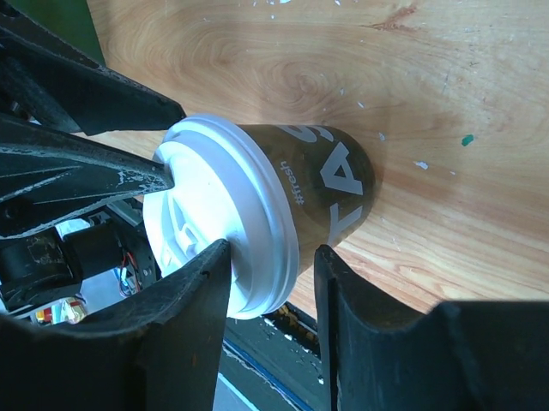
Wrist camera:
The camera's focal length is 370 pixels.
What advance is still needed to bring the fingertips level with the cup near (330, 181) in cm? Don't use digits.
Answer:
Three centimetres.
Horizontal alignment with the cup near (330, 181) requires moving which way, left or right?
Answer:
Right.
